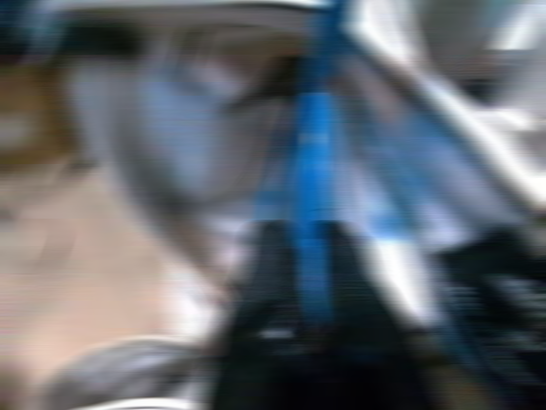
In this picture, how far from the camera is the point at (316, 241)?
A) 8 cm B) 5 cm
A)
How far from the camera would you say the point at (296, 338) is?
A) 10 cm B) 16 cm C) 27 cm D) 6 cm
D)
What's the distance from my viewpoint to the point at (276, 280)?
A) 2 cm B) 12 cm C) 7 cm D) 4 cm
C)
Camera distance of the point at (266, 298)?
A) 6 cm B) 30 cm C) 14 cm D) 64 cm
A)
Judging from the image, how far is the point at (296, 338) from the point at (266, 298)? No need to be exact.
1 cm
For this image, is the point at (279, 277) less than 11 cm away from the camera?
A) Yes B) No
A)
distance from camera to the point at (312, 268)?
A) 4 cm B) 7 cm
B)
